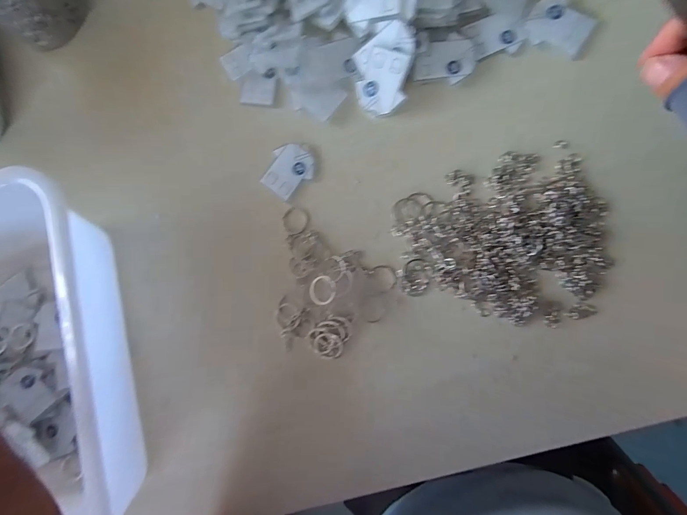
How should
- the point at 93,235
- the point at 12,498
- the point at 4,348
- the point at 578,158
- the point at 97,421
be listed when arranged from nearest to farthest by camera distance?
the point at 12,498 → the point at 97,421 → the point at 578,158 → the point at 93,235 → the point at 4,348

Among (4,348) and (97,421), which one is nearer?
(97,421)

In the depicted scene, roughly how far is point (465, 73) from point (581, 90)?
92 mm

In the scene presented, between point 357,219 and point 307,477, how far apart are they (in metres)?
0.22

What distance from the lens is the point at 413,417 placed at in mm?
279

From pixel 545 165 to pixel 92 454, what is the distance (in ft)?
1.35

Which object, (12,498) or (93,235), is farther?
(93,235)

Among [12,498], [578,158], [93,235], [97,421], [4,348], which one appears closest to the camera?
[12,498]

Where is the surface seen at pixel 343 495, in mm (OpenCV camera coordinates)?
(0, 192, 267)

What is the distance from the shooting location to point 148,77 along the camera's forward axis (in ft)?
1.50

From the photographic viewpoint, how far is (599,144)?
0.26 m

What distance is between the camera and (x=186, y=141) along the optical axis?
1.645 ft

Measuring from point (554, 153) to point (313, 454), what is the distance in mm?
320

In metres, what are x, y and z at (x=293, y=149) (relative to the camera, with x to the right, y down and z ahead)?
(-0.047, -0.101, 0.311)

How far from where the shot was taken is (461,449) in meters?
0.27

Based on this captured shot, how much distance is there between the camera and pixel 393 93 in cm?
28.8

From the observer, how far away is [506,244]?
266 mm

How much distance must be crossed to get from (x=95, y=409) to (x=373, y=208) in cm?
26.9

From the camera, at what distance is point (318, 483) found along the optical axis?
271mm

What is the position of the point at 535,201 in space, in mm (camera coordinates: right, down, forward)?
(156, -46, 268)

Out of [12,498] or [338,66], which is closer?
[12,498]

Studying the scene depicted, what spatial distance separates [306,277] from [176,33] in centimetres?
41.0

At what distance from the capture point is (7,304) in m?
0.34
